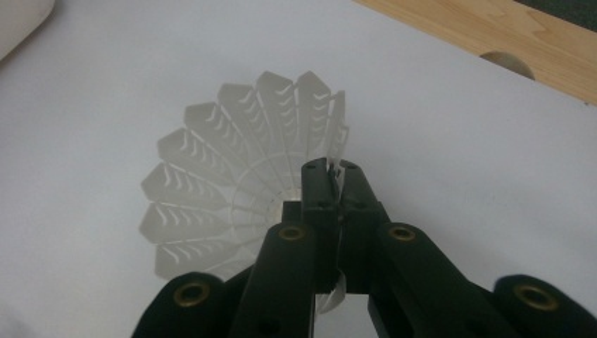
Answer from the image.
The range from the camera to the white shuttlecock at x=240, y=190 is 16 centimetres.
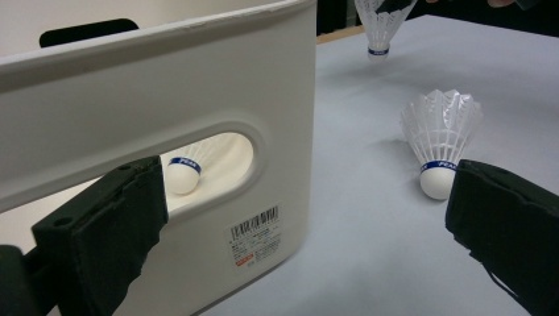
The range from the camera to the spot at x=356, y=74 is 41 centimetres.
